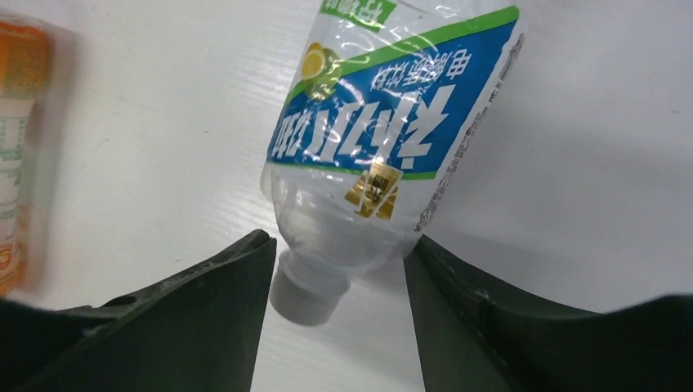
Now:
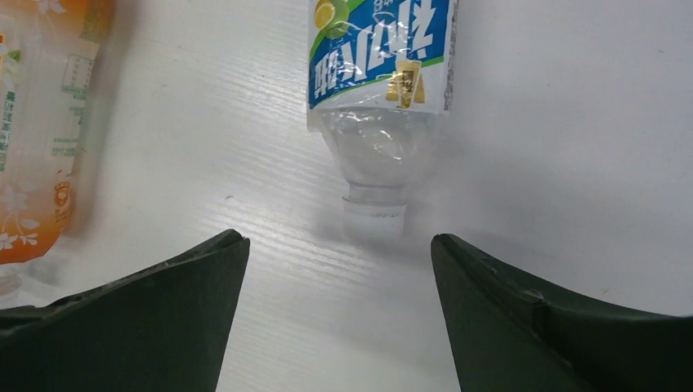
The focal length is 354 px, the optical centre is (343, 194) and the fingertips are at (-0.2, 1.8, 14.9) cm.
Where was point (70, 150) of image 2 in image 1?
[8, 213]
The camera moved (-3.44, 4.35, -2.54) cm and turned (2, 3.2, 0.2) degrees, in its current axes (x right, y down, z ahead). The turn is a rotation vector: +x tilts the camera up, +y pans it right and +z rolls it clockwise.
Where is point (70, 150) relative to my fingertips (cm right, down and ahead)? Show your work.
Match in image 1: (8, 213)
Lens distortion: small
With the camera's turn undone = (8, 213) rotated by (-2, -3.2, -0.2) degrees = (-32, 228)
Disparity in x = -32 - 70 = -102 px
Pixels from centre = -32 - 343 = -375 px
Depth = (focal length * move right - pixels from centre * move ahead) / disparity = (354 * (-3.44) - (-375) * (-2.54)) / (-102) = (-1217.76 - 952.5) / (-102) = -2170.26 / (-102) = 21.3 cm
Right of the camera: about -16.7 cm
Down from the camera: about -2.7 cm
Offset = (right, down, depth) - fingertips = (-16.7, -2.7, 21.3) - (-0.2, 1.8, 14.9) = (-16.5, -4.5, 6.4) cm
Between the fingers? no
